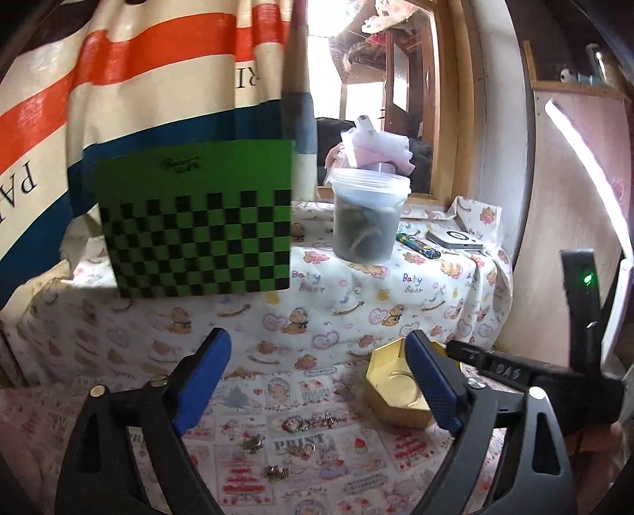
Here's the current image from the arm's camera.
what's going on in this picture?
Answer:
a black gripper with blue pads reaches toward a cloth-covered surface holding small metallic trinkets, a yellow box, a lidded tub and a green checkered board, with a striped curtain and a window behind.
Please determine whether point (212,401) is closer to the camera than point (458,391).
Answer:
No
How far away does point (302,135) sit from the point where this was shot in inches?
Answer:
8.5 inches
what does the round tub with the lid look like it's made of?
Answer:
it looks like it's made of translucent plastic.
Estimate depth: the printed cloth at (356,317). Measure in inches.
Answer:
11.4 inches
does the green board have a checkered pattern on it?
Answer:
yes, it does
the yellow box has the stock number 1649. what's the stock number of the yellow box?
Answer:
1649
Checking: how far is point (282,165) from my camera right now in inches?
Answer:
6.8 inches
